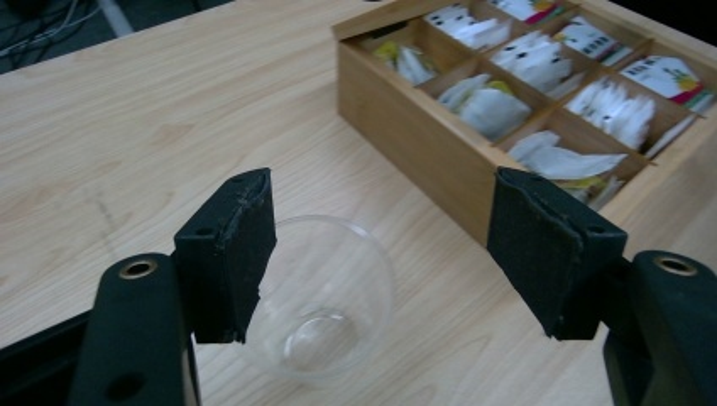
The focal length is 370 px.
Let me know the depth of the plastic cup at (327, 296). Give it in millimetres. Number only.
244
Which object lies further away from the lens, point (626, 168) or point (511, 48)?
point (511, 48)
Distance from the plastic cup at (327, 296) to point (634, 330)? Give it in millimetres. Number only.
195
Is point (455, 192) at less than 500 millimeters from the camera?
Yes.
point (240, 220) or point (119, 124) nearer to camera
point (240, 220)
